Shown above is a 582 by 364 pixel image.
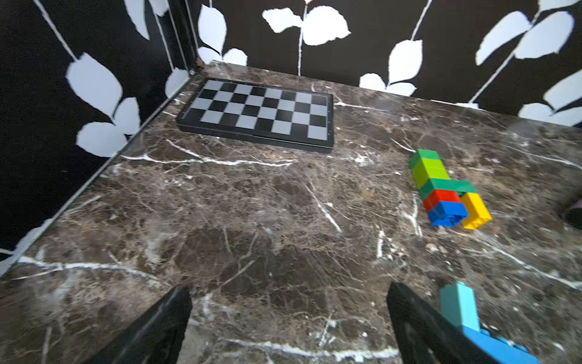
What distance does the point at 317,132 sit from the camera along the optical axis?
35.8 cm

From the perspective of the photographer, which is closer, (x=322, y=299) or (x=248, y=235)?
(x=322, y=299)

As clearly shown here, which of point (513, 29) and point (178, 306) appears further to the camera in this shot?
point (513, 29)

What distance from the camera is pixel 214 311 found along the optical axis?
218 mm

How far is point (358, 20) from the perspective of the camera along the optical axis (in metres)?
0.441

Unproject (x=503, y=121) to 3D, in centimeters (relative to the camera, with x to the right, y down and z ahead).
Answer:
(50.1, -11.8, 46.7)

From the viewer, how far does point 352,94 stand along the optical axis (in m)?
0.495

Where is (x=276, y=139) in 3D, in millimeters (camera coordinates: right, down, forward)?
(-17, -61, 359)

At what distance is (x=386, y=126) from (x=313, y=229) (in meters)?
0.281

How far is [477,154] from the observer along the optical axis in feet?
1.291

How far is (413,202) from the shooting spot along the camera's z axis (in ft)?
1.045

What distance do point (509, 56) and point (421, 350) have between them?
630mm

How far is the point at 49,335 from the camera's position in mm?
197

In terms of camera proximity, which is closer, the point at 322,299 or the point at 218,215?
the point at 322,299

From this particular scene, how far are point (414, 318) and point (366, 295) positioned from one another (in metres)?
0.184

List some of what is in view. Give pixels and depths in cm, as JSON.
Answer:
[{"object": "lego", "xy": [447, 186], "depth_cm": 30.0}]

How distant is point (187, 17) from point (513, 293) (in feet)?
2.481

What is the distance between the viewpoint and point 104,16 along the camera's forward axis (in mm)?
340
